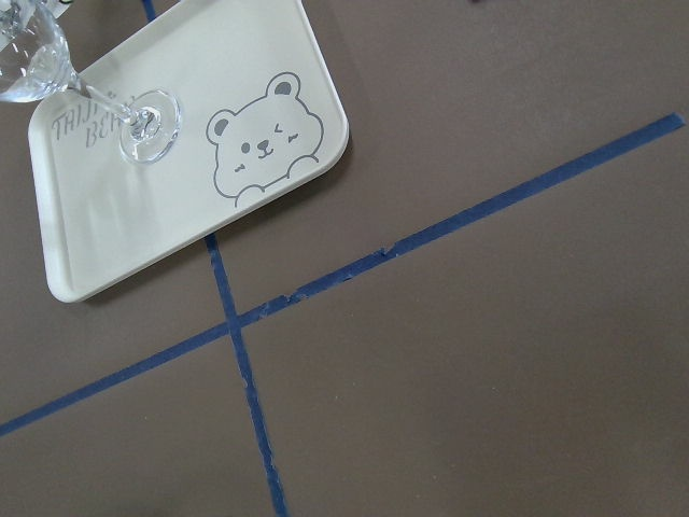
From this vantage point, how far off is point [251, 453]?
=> Point [251, 453] sits about 35.5 centimetres away.
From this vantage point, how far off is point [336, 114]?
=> Point [336, 114] sits about 37.7 centimetres away.
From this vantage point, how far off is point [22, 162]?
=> Point [22, 162] sits about 51.8 centimetres away.
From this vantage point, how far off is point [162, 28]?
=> Point [162, 28] sits about 46.6 centimetres away.
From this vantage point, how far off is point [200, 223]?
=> Point [200, 223] sits about 40.9 centimetres away.
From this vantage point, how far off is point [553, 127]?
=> Point [553, 127] sits about 31.8 centimetres away.
